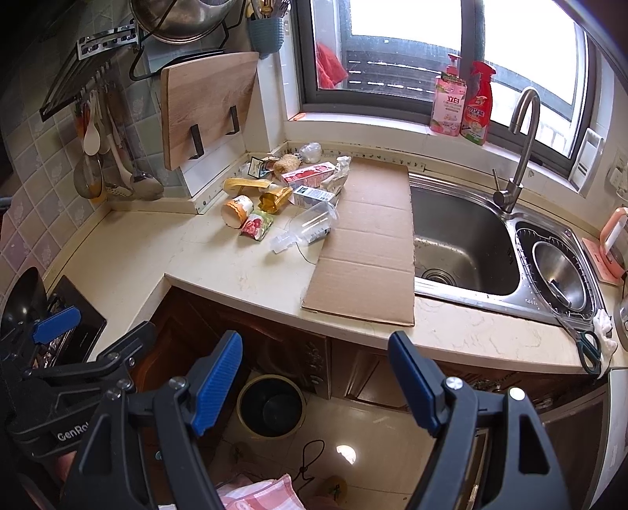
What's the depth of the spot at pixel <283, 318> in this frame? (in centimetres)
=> Somewhere near 35.9 cm.
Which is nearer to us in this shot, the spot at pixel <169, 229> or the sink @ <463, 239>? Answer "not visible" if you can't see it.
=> Pretty sure it's the spot at pixel <169, 229>.
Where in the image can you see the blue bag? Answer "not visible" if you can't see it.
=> not visible
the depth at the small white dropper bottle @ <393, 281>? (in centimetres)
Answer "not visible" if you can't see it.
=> not visible
